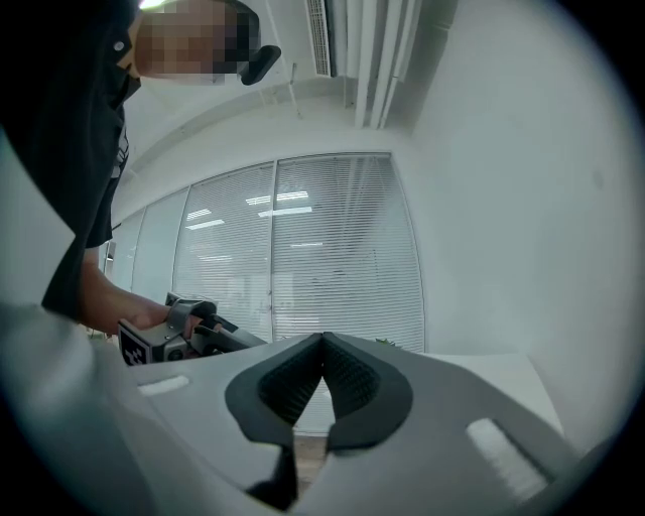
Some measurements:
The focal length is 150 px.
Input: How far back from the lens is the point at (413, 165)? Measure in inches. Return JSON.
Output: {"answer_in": 42.4}
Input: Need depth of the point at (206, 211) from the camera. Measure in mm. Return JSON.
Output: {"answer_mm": 1304}
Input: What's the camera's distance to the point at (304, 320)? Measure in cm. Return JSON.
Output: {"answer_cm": 98.3}
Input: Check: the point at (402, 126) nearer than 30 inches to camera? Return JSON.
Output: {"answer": false}
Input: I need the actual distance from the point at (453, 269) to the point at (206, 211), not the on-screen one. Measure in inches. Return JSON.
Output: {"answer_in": 84.1}
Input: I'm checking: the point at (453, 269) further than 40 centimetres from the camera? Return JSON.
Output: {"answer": true}
